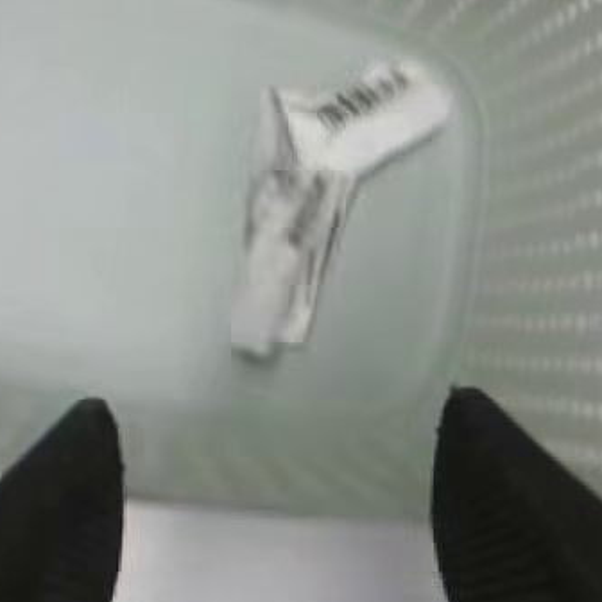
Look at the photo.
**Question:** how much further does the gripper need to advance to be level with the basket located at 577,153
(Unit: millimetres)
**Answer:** Approximately 107 mm.

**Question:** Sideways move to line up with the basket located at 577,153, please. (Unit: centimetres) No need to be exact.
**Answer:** Maybe 7 cm to the right.

